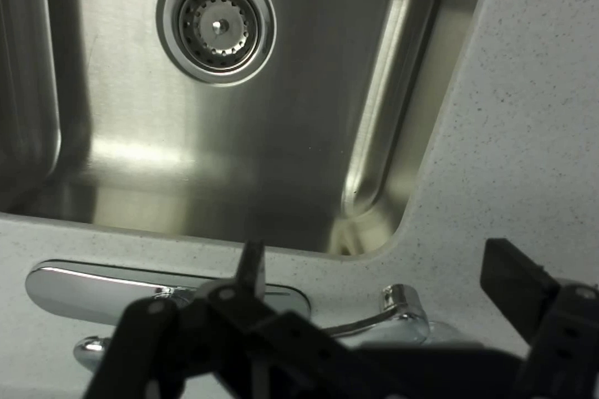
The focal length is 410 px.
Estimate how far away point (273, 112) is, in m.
0.457
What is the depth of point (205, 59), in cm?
43.6
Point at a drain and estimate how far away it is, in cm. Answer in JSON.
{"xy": [216, 32], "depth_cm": 42.7}
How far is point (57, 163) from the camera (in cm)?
44.8
